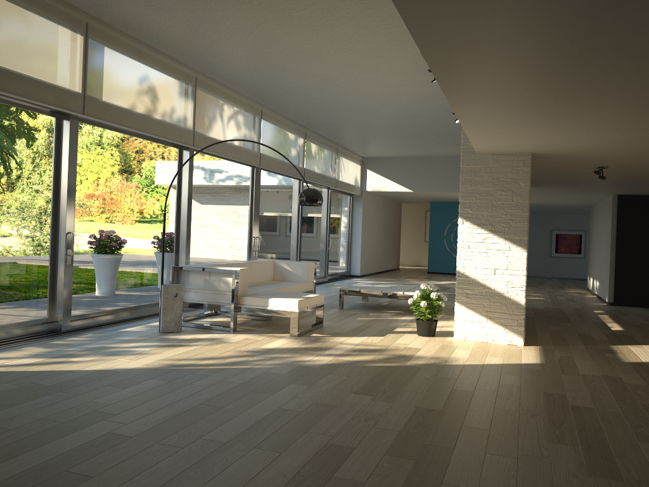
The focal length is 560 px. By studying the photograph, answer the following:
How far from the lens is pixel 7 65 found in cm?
455

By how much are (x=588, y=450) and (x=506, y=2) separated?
220 cm

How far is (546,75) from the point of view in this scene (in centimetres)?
305

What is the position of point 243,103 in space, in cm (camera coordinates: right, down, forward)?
(-120, -195, 829)

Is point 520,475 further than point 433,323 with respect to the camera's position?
No

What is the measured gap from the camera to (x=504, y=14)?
2255 millimetres

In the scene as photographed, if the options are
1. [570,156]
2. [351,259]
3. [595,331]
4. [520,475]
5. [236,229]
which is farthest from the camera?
[351,259]

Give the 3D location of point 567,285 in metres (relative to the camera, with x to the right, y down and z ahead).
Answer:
(6.20, 1.26, 14.33)

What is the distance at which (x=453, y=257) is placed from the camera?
55.3ft

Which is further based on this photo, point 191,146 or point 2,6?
point 191,146

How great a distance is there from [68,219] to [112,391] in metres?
2.42

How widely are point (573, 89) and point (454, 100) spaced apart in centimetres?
72

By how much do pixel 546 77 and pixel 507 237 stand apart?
2873mm

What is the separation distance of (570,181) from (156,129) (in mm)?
5694

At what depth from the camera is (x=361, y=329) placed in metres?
6.31

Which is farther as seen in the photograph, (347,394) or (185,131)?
(185,131)

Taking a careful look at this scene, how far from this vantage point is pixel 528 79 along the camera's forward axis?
314cm

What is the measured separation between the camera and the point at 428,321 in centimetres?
595

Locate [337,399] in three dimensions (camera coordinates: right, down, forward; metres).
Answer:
(0.08, 1.04, 3.58)

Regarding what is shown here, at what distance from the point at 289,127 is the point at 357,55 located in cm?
379

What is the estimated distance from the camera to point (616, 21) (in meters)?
2.28

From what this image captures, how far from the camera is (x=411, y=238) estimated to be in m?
21.2

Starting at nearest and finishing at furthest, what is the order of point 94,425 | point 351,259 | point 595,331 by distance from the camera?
point 94,425
point 595,331
point 351,259
